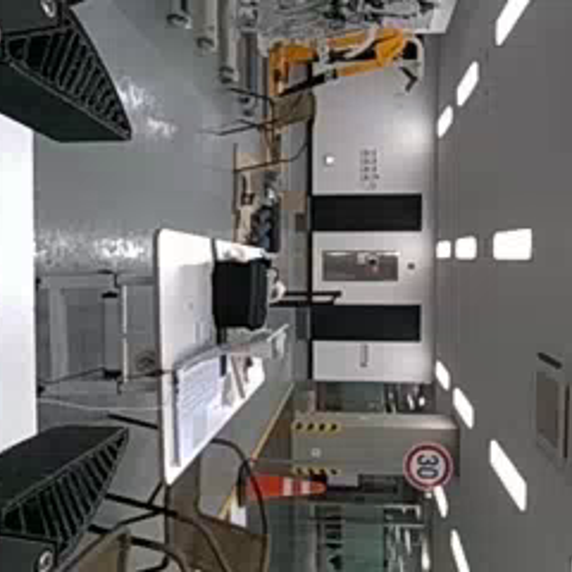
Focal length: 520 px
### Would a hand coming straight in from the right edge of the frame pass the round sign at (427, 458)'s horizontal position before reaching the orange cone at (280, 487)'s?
yes

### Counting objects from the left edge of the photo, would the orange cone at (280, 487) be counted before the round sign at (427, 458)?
yes

